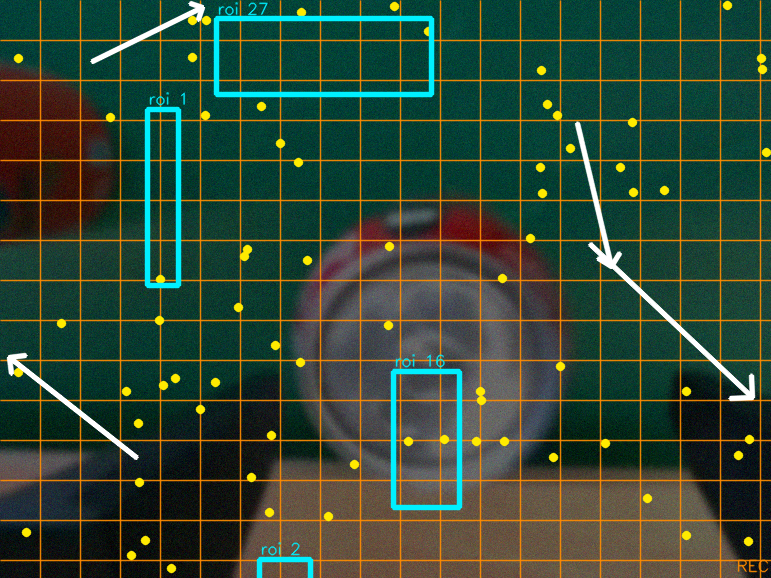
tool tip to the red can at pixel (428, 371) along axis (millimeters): 11
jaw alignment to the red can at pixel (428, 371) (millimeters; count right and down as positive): -13, -2
